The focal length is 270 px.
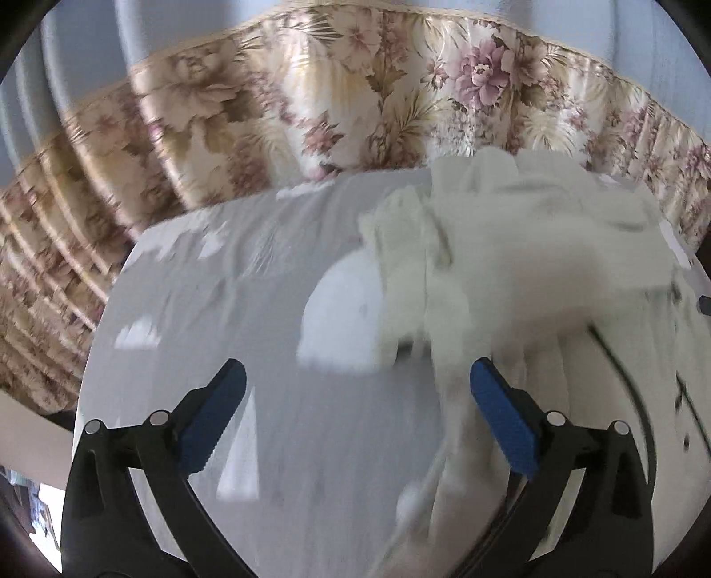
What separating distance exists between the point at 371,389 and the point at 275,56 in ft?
1.256

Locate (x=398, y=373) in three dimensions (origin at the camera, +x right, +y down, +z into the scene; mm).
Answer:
(31, 63, 185)

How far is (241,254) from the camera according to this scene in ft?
0.918

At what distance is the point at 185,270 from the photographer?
27.5 cm

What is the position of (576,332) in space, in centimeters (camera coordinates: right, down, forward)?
(17.4, 3.8, 16.1)

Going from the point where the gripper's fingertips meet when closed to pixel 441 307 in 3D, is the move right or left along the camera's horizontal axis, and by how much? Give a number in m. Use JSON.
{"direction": "right", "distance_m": 0.053}

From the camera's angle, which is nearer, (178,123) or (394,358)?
(394,358)

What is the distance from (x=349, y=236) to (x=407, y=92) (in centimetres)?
29.8

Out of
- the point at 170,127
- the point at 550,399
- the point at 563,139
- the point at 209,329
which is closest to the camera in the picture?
the point at 550,399

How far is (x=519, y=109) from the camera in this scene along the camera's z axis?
1.256ft

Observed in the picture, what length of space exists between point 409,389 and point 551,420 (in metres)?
0.122

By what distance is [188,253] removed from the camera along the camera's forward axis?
295 mm

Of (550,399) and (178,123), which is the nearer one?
(550,399)

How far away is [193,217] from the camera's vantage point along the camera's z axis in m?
0.348

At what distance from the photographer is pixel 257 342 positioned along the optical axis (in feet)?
0.691

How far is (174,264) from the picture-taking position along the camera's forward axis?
0.285 metres

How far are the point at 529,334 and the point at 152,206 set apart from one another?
0.555 m

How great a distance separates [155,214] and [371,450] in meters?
0.497

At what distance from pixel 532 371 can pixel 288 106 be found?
15.03 inches

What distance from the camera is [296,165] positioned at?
0.379 metres

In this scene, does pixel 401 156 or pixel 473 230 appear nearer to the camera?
pixel 473 230

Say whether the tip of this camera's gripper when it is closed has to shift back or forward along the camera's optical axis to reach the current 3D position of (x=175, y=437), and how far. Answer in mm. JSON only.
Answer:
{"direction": "back", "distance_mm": 74}

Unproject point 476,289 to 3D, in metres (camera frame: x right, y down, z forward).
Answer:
(0.076, 0.003, 0.161)

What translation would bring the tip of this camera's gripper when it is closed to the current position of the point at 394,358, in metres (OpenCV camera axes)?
(0.029, 0.019, 0.063)

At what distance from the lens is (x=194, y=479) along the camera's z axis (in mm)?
137

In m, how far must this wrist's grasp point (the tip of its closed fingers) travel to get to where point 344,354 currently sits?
0.070

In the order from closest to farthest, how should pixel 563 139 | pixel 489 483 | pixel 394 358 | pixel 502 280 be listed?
pixel 489 483, pixel 502 280, pixel 394 358, pixel 563 139
